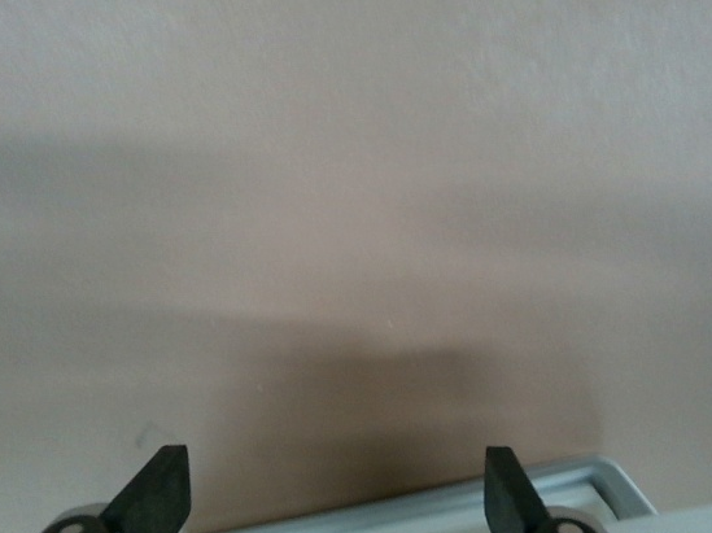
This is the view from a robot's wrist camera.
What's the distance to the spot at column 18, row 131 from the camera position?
about 23.6 cm
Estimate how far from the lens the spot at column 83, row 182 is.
about 24.3 cm
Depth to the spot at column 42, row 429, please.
about 28.5 cm
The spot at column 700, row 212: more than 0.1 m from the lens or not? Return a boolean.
true
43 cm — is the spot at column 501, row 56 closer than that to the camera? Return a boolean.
true
